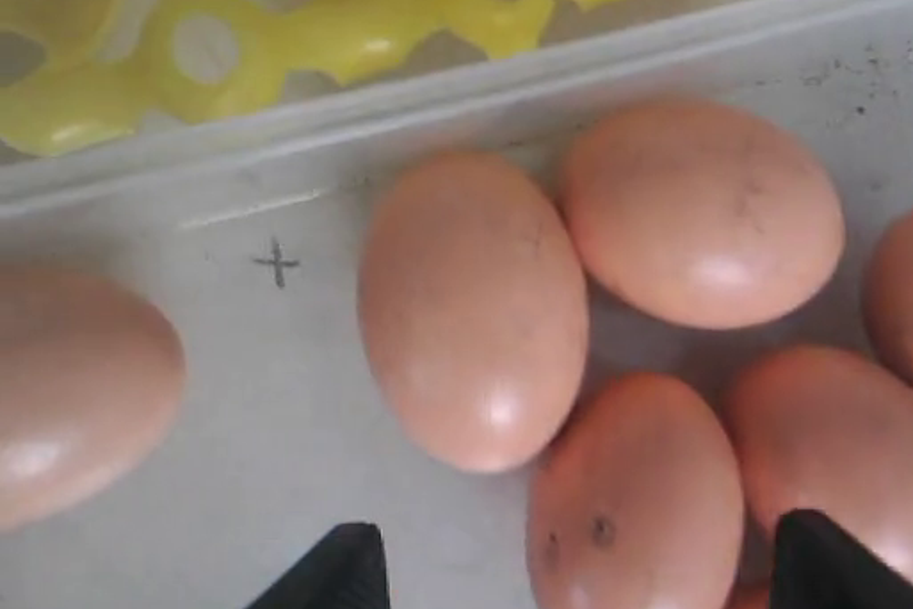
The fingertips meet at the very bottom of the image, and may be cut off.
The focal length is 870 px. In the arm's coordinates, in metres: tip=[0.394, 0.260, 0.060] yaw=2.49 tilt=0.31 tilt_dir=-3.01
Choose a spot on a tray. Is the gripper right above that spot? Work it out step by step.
Tray: at (356, 18)
Going straight down, the gripper lands at: (520, 490)
Offset right in the picture ≈ -0.028 m
Offset up in the picture ≈ 0.082 m
Picture right, in the arm's axes = (cos(yaw), sin(yaw)) = (cos(2.49), sin(2.49)) = (-0.795, 0.606)
Picture up, in the arm's axes = (-sin(yaw), cos(yaw)) = (-0.606, -0.795)
Move = offset right × picture right + offset up × picture up = -0.028 × (-0.795, 0.606) + 0.082 × (-0.606, -0.795) = (-0.027, -0.082) m
Goal = tip + move = (0.394, 0.260) + (-0.027, -0.082) = (0.367, 0.178) m
Length of the move = √((-0.027)² + (-0.082)²) = 0.086 m
Lined up (within 0.02 m)? 0.086 ≥ 0.02, so no
